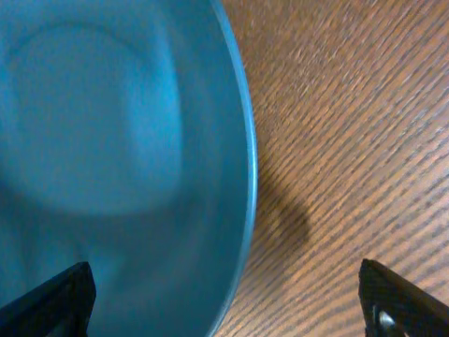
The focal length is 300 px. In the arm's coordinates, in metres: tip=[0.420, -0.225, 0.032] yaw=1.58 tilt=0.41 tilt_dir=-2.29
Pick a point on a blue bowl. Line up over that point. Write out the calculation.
Blue bowl: at (90, 137)
Where the gripper would land: (219, 279)
Offset right in the image ≈ -0.078 m
Offset up in the image ≈ 0.041 m
Image right, in the arm's axes = (cos(yaw), sin(yaw)) = (cos(1.58), sin(1.58)) = (-0.009, 1.000)
Image up, in the arm's axes = (-sin(yaw), cos(yaw)) = (-1.000, -0.009)
Move = offset right * image right + offset up * image up = -0.078 * (-0.009, 1.000) + 0.041 * (-1.000, -0.009) = (-0.040, -0.078) m
Target = tip + move = (0.420, -0.225) + (-0.040, -0.078) = (0.380, -0.303) m
Length of the move = sqrt((-0.040)^2 + (-0.078)^2) = 0.088 m
Lined up before moving (within 0.02 m)? 0.088 >= 0.02, so no
